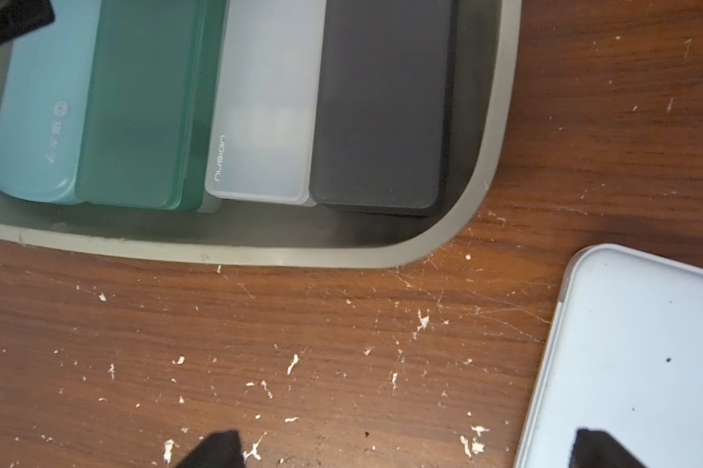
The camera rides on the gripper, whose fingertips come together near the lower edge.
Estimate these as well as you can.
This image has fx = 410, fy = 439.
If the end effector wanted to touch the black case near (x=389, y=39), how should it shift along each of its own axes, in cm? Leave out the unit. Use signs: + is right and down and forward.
0.1, -7.2, 17.4
